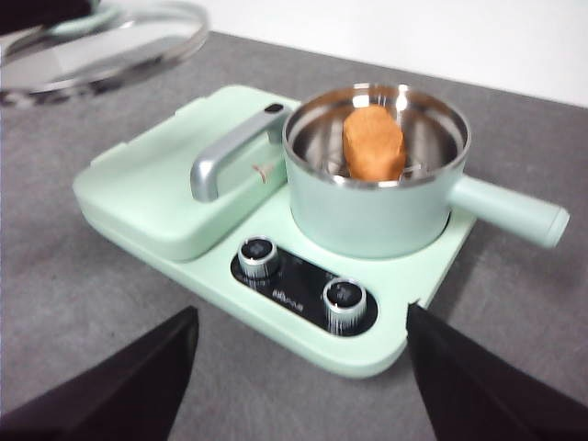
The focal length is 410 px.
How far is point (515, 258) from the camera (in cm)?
42.3
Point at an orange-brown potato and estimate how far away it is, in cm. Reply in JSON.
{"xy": [373, 142], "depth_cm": 34.9}
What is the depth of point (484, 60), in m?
0.675
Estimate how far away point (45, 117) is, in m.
0.695
